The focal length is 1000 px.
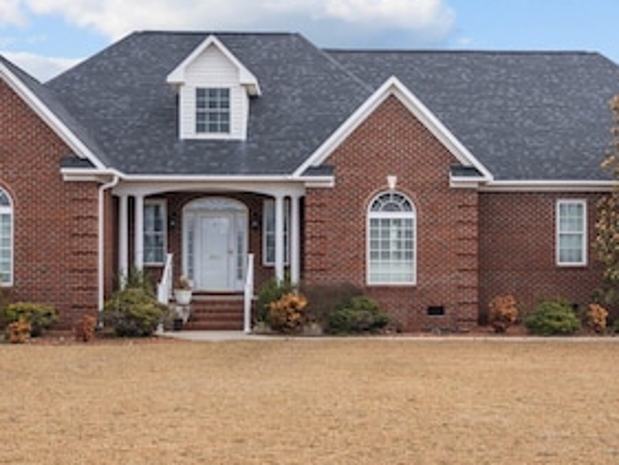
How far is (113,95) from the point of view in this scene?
92.3 feet

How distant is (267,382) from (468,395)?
312cm

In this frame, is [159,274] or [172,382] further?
[159,274]

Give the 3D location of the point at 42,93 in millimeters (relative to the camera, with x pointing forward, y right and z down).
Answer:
(25103, -6554, -3423)

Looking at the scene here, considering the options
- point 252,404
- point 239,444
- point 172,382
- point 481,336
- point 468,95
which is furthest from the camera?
point 468,95

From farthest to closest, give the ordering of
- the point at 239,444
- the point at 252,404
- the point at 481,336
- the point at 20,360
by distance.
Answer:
the point at 481,336
the point at 20,360
the point at 252,404
the point at 239,444

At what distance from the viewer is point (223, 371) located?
16567mm

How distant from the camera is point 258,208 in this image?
88.9ft

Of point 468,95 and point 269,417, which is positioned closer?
point 269,417

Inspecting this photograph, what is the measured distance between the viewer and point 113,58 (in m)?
29.9

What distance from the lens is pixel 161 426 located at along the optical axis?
11434 millimetres

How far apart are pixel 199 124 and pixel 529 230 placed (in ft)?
30.1

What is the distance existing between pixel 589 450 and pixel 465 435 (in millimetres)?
1437

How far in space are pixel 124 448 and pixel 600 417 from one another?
18.5 feet

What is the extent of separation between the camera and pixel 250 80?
1037 inches

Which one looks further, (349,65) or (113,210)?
(349,65)

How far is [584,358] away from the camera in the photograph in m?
18.7

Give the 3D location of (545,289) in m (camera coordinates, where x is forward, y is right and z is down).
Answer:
(25.93, 6.21, 1.51)

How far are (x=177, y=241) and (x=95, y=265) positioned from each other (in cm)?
393

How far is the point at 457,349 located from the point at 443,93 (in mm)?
11148

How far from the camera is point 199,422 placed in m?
11.7

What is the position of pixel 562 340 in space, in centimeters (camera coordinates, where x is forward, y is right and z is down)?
(2246, 579, 247)

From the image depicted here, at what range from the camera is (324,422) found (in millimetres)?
11622
